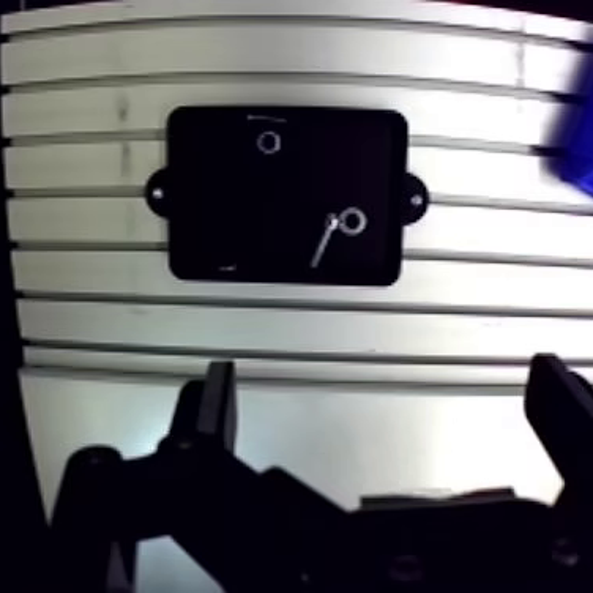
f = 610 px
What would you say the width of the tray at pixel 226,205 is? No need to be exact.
~15cm.
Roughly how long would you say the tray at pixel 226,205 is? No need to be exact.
~24cm.
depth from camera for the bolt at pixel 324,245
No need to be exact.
~51cm.
